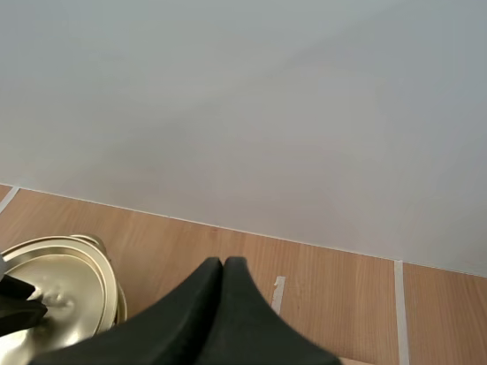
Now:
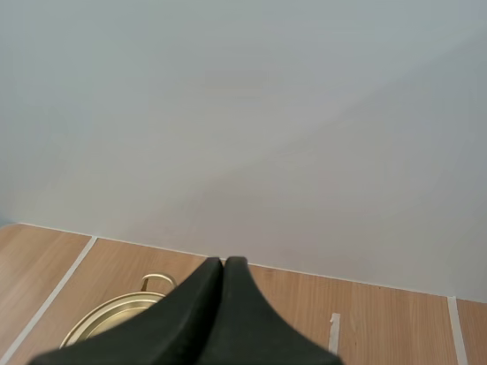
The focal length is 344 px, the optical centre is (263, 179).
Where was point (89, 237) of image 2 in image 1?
[10, 187]
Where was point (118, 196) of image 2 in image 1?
[37, 143]
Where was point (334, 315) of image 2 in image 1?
[279, 278]
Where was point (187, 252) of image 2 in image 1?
[124, 207]
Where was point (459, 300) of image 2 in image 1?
[405, 263]
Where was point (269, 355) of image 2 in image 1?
on the gripper
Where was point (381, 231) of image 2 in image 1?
[332, 194]
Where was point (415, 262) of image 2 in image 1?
[366, 226]
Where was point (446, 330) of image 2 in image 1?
[390, 294]
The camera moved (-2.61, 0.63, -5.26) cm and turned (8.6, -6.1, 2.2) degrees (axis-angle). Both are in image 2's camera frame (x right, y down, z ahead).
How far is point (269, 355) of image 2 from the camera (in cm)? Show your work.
Match in image 1: it moves with the camera, so can't triangulate
Estimated depth: about 5.5 cm
